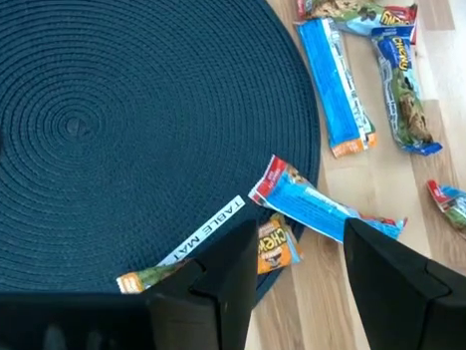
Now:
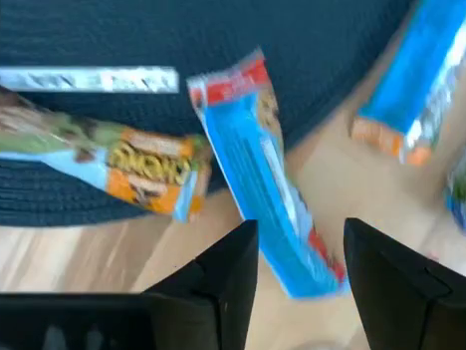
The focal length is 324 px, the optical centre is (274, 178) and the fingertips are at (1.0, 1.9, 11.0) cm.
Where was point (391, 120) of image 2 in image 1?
[348, 136]
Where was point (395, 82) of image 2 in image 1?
[334, 120]
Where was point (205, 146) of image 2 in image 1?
[280, 216]
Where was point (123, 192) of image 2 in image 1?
[264, 266]
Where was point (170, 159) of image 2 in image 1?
[273, 232]
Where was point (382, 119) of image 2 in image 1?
[343, 139]
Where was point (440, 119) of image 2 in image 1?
[366, 117]
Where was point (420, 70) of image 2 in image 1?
[339, 107]
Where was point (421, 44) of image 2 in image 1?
[330, 96]
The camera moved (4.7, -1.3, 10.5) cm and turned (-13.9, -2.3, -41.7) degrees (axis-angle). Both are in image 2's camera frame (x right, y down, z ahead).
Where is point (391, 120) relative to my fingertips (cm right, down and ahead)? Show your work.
Same point in image 1: (348, 136)
Lens distortion: small
Corrected for the turn = (348, 136) rotated by (13.9, 2.3, 41.7) degrees = (402, 128)
Parallax in x = 402 − 391 = 11 px
Pixels from centre = 402 − 274 = 128 px
Depth = (focal length × move right − pixels from centre × move ahead) ÷ parallax = (324 × 4.7 − 128 × 10.5) ÷ 11 = (1522.8 − 1344) ÷ 11 = 178.8 ÷ 11 = 16.3 cm
Right of the camera = (x − centre x) × depth ÷ focal length = (391 − 274) × 16.3 ÷ 324 = 5.9 cm
Down from the camera = (y − centre y) × depth ÷ focal length = (120 − 178) × 16.3 ÷ 324 = -2.9 cm
From the fingertips = (right, down, depth) − fingertips = (5.9, -2.9, 16.3) − (1.0, 1.9, 11.0) = (4.9, -4.8, 5.3) cm
Between the fingers? no
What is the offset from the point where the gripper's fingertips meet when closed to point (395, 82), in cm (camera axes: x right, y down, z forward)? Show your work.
Same point in image 1: (334, 120)
Lens distortion: small
Corrected for the turn = (334, 120) rotated by (13.9, 2.3, 41.7) degrees = (404, 105)
Parallax in y = 105 − 82 = 23 px
Pixels from centre = 105 − 178 = -73 px
Depth = (focal length × move down − pixels from centre × move ahead) ÷ parallax = (324 × (-1.3) − (-73) × 10.5) ÷ 23 = (-421.2 − (-766.5)) ÷ 23 = 345.3 ÷ 23 = 15.0 cm
Right of the camera = (x − centre x) × depth ÷ focal length = (395 − 274) × 15.0 ÷ 324 = 5.6 cm
Down from the camera = (y − centre y) × depth ÷ focal length = (82 − 178) × 15.0 ÷ 324 = -4.4 cm
From the fingertips = (right, down, depth) − fingertips = (5.6, -4.4, 15.0) − (1.0, 1.9, 11.0) = (4.6, -6.3, 4.0) cm
Between the fingers? no
